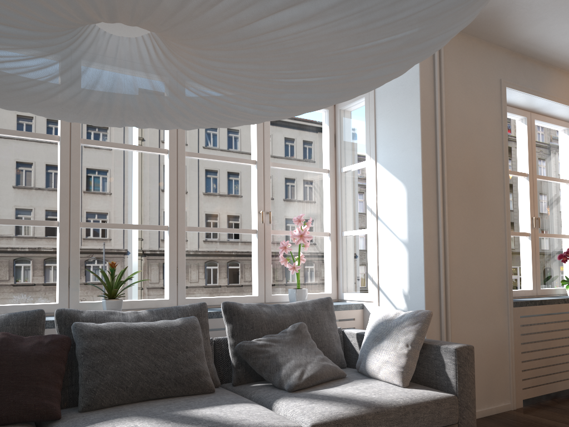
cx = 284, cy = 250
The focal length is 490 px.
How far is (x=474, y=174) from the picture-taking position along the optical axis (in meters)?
3.62

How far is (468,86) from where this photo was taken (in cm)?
363

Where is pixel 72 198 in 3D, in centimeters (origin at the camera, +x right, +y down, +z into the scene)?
(-132, -32, 306)

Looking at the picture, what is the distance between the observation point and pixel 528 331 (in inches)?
152

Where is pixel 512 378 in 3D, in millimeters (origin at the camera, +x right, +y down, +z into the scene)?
(1722, 967, 3719)

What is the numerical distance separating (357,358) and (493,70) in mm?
2444

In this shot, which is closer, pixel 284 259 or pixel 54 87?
pixel 54 87

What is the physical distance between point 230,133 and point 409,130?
51843 millimetres

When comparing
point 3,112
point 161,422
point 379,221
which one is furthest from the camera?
point 3,112

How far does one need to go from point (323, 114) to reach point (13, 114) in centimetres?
3690

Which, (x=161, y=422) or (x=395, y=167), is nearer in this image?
(x=161, y=422)

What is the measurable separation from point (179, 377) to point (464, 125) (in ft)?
8.72

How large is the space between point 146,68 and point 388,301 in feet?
9.40

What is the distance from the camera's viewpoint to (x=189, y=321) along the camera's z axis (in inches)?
105

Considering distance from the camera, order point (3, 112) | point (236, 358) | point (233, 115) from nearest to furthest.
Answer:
point (233, 115) < point (236, 358) < point (3, 112)

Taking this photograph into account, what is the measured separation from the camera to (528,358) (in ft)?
12.6

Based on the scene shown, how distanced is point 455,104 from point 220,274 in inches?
1966

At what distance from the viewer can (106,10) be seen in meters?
0.74

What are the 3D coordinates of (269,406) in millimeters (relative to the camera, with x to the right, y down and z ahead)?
(-75, 764, 2403)

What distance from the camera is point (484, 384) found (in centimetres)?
357

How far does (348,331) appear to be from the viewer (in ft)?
11.1

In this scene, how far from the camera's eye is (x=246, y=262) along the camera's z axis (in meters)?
52.9

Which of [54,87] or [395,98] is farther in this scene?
[395,98]
